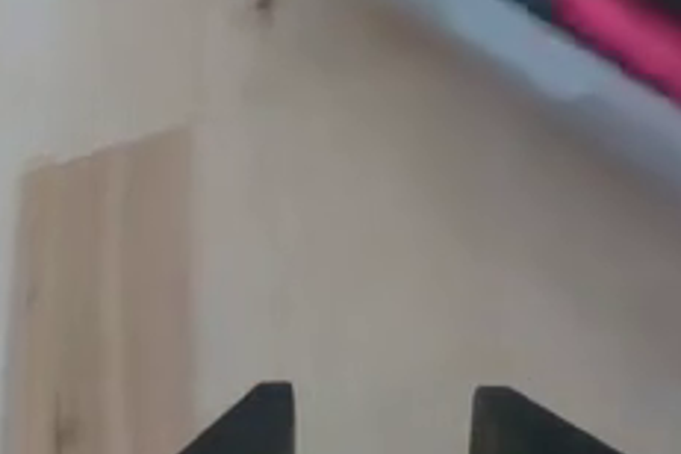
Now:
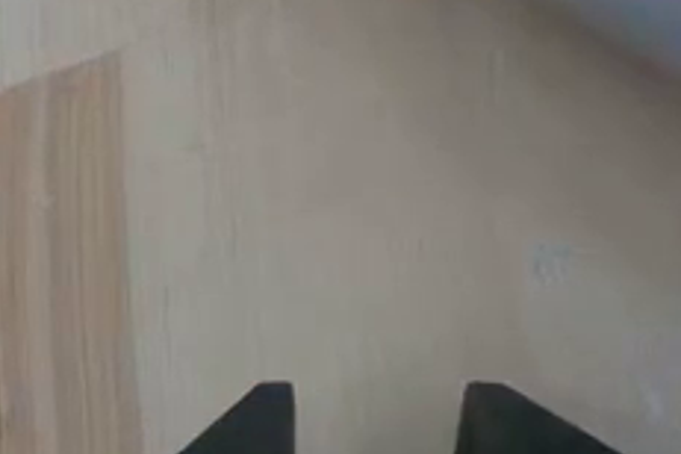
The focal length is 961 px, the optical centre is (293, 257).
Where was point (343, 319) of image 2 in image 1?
[367, 357]
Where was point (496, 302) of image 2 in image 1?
[492, 346]
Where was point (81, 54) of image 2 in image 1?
[152, 127]
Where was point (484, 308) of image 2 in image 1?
[482, 351]
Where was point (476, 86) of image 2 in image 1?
[481, 169]
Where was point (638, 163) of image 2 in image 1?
[609, 238]
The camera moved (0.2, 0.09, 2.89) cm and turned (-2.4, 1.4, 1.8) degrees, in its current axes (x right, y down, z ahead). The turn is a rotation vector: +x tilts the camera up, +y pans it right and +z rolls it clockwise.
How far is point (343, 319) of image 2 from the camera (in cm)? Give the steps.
Same point in image 1: (367, 357)
Lens distortion: small
Corrected for the turn = (367, 357) rotated by (2.4, -1.4, -1.8) degrees = (346, 314)
Disparity in y = 314 - 319 = -5 px, too small to triangulate
Depth ≈ 12.4 cm
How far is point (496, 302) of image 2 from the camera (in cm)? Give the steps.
Same point in image 1: (492, 346)
Lens distortion: small
Corrected for the turn = (492, 346) rotated by (2.4, -1.4, -1.8) degrees = (469, 299)
Disparity in x = 469 - 496 = -27 px
Pixels from centre = 469 - 293 = 176 px
Depth = (focal length * move right - pixels from centre * move ahead) / disparity = (961 * 0.2 - 176 * 2.89) / (-27) = (192.2 - 508.64) / (-27) = -316.44 / (-27) = 11.7 cm
